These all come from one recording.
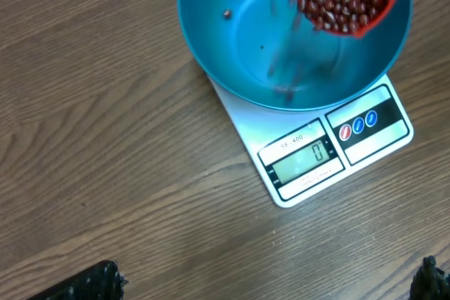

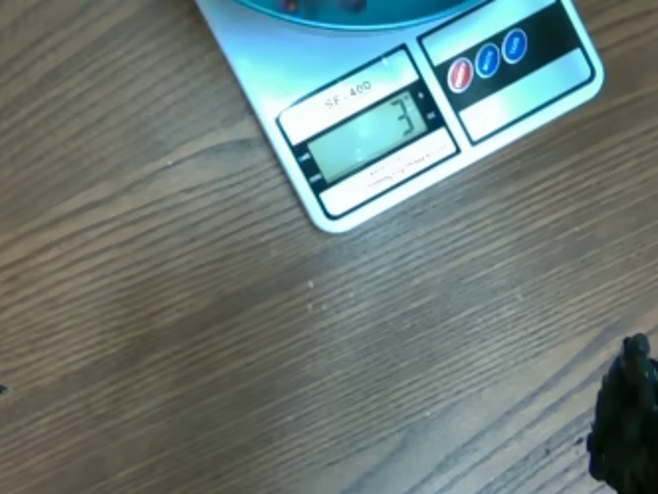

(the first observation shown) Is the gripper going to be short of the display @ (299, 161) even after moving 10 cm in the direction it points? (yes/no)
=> yes
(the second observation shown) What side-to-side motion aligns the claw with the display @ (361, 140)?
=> right by 2.5 cm
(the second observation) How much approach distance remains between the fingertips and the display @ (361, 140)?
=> 19.3 cm
